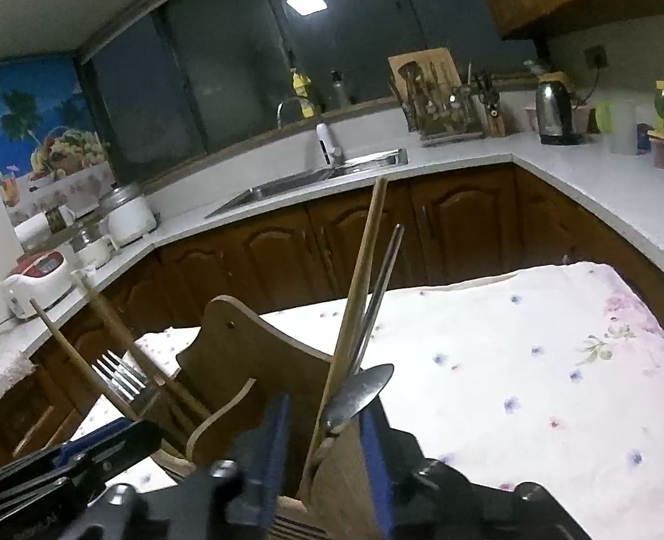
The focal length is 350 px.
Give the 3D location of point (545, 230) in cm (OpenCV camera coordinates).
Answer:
(59.7, -12.6, 84.4)

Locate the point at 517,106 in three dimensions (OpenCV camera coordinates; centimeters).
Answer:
(85.9, -78.1, 132.7)

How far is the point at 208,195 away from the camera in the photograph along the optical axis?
182.9 cm

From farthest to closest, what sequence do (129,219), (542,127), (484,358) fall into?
(129,219)
(542,127)
(484,358)

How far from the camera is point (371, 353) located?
38.5 centimetres

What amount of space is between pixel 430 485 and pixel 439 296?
387 millimetres

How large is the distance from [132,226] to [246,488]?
179.6 centimetres

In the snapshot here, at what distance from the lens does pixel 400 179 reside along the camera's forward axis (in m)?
1.098

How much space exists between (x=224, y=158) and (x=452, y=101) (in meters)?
1.160

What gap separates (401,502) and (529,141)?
1.400 m

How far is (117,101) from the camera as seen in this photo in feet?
5.917

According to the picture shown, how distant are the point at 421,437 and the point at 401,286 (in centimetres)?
101.6

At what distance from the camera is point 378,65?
152.2 centimetres

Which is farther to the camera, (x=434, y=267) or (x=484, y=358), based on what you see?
(x=434, y=267)

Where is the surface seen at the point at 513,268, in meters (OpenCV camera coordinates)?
(0.663, -0.023, 1.152)

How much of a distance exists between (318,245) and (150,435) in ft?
3.677

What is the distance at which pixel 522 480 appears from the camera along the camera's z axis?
195 millimetres

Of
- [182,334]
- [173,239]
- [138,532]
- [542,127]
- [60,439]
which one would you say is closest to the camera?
[138,532]

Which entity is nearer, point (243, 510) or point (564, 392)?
point (243, 510)

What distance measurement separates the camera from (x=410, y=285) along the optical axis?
4.127 feet

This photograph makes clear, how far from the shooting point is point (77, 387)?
34.38 inches

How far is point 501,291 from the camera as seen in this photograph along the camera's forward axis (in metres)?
0.404

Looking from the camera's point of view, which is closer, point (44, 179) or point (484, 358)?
point (484, 358)
